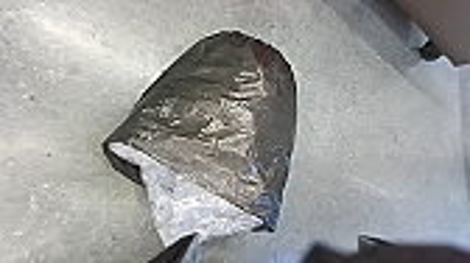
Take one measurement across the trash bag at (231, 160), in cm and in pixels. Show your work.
True size ≈ 31.7 cm
Edges: (168, 69), (275, 223)
Apparent size = √((275 − 168)² + (223 − 69)²) = 188 px
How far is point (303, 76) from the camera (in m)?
0.750
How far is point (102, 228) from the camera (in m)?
0.453
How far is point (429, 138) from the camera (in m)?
1.127
